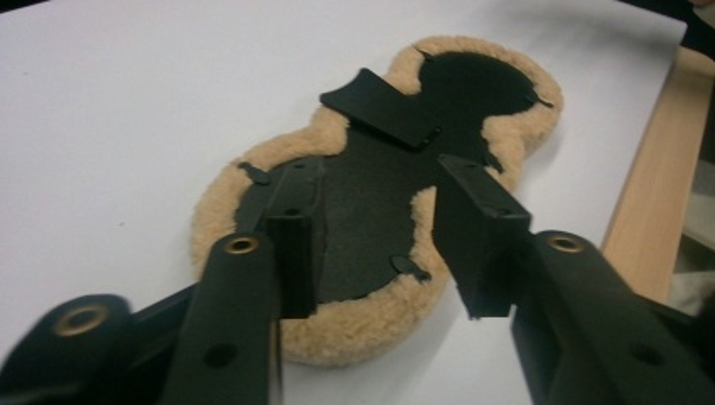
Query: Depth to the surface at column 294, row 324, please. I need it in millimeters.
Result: It's roughly 149 millimeters from the lens.
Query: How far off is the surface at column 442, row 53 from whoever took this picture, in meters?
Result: Roughly 0.302 meters from the viewpoint.
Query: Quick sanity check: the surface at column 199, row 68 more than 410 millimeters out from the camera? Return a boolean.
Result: false
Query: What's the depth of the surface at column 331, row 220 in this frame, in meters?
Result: I'd estimate 0.187 meters.
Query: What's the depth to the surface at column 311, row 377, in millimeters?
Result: Looks like 161 millimeters.
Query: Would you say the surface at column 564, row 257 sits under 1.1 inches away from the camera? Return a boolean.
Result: false
